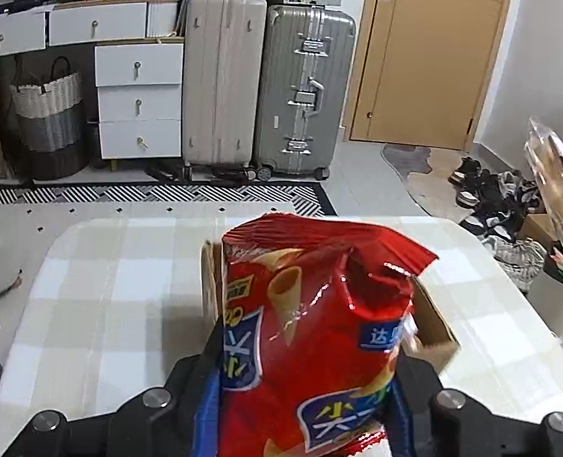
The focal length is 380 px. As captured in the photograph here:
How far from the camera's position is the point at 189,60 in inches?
50.92

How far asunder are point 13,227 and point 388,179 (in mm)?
1651

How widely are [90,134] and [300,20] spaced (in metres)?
1.003

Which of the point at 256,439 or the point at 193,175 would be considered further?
the point at 193,175

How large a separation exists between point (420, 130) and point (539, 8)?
1138 millimetres

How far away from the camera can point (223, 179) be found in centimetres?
158.7

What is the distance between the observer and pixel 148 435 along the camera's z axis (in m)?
0.067

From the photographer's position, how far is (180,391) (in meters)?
0.084

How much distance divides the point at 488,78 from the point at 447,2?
0.603 m

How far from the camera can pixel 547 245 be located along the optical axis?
1.213 meters

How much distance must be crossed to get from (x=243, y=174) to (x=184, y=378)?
1.520m

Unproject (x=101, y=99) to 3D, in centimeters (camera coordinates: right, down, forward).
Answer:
(-70.8, -49.8, 131.3)

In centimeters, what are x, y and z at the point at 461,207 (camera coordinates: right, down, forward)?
(83.2, -9.7, 163.3)

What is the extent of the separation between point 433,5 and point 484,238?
52.72 inches

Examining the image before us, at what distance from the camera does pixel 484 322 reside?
0.458 meters

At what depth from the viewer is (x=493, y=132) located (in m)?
2.179

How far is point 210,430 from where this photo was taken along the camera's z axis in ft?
0.265

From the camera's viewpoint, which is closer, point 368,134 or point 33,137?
point 33,137

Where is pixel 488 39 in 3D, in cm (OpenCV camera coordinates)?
(126.5, -117.4, 190.1)

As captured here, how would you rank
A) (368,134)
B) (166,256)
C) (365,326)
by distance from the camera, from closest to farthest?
1. (365,326)
2. (166,256)
3. (368,134)

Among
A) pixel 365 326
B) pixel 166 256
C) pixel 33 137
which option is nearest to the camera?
pixel 365 326

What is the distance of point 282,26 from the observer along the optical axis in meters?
1.272

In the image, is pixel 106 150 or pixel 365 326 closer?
pixel 365 326
